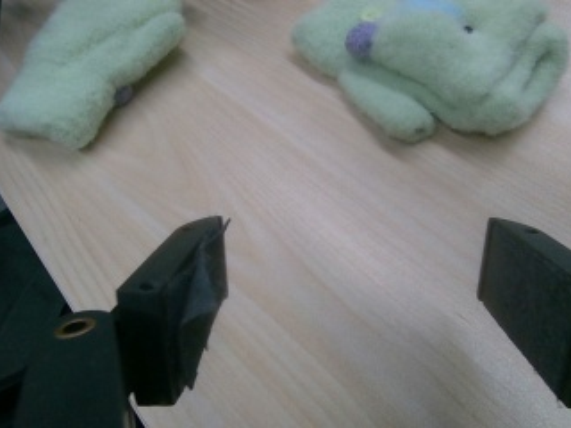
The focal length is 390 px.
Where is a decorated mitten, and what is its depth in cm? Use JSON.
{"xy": [457, 61], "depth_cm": 14.6}
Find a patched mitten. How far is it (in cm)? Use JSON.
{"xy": [104, 40], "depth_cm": 19.4}
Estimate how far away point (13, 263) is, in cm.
28.5
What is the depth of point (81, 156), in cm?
18.7
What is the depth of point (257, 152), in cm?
17.4
